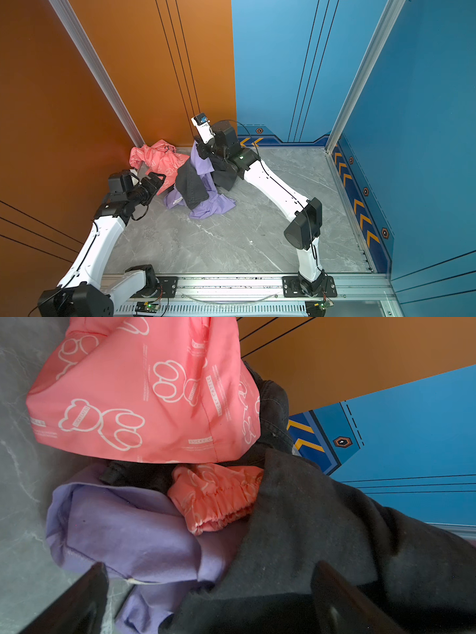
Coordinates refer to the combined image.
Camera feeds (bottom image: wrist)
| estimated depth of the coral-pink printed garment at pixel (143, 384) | 7.5 in |
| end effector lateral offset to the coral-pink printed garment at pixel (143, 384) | left by 2.3 in |
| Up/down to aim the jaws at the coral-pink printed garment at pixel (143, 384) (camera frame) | up |
